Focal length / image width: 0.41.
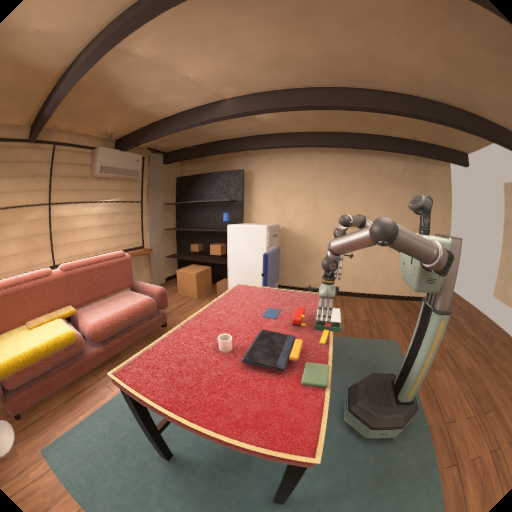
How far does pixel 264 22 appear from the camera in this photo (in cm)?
71.7

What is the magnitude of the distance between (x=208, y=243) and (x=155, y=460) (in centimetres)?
359.9

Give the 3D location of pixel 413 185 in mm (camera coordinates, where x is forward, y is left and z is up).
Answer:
(2717, -2701, 1209)

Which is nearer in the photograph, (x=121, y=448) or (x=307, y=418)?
(x=307, y=418)

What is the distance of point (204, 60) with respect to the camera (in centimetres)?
111.2

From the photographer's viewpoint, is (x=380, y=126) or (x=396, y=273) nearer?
(x=380, y=126)

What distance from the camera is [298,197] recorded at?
3460 millimetres

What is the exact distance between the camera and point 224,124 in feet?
8.202

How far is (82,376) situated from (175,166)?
4121 mm

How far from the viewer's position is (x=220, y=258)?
3.807 metres

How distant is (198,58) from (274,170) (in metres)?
2.555

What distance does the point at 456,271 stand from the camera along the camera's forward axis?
69.3 centimetres

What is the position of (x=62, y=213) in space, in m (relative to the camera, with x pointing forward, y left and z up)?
(1.882, 2.574, 0.565)

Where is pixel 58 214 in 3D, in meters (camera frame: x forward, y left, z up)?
(1.824, 2.595, 0.545)

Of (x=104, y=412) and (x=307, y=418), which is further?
(x=104, y=412)

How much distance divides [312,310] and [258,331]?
42.4cm

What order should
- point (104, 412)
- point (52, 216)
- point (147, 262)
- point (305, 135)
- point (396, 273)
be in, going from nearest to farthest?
point (104, 412), point (52, 216), point (305, 135), point (396, 273), point (147, 262)

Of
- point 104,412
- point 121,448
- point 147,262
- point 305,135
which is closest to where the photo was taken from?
point 121,448

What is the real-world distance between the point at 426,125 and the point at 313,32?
1.943m

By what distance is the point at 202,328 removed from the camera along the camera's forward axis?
3.393ft

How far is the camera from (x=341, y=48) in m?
0.878

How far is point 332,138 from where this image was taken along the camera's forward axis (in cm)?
257.2

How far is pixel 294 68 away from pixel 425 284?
1.846 m
